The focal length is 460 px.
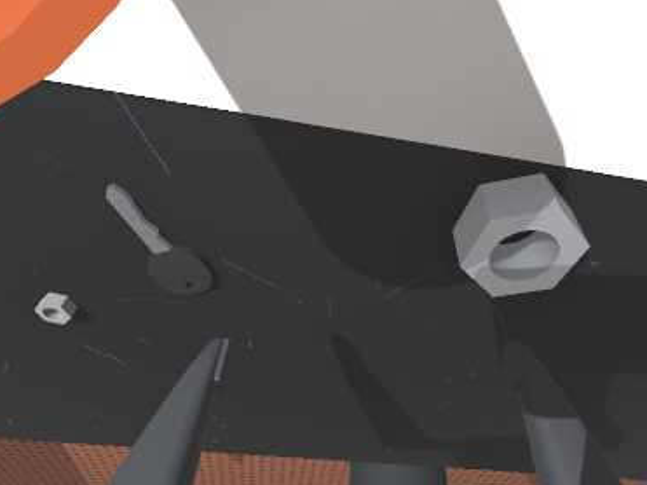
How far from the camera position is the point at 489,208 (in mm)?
150

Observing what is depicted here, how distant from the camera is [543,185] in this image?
0.150 meters

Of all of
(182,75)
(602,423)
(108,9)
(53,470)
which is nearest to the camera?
(108,9)

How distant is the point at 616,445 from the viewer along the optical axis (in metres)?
0.290

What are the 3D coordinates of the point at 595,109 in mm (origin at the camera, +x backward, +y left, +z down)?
(-138, -85, -42)

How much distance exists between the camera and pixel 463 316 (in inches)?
8.23

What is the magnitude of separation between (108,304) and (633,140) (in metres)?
0.221

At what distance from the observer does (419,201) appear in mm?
168

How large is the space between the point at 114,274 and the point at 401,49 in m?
0.149

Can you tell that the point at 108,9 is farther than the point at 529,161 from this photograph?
No

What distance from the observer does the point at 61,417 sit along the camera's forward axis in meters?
0.295

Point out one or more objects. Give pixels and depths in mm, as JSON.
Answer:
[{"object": "key", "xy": [164, 259], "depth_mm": 191}, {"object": "nut", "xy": [527, 255], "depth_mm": 169}]

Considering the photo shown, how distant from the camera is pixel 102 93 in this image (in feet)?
0.493

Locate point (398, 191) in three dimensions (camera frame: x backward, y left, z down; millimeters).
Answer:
(-165, -27, -18)

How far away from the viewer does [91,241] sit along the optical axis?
0.192 m

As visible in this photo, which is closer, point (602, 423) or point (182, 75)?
point (182, 75)

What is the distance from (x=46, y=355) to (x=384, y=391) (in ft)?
0.590

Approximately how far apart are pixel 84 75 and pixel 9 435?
279 millimetres
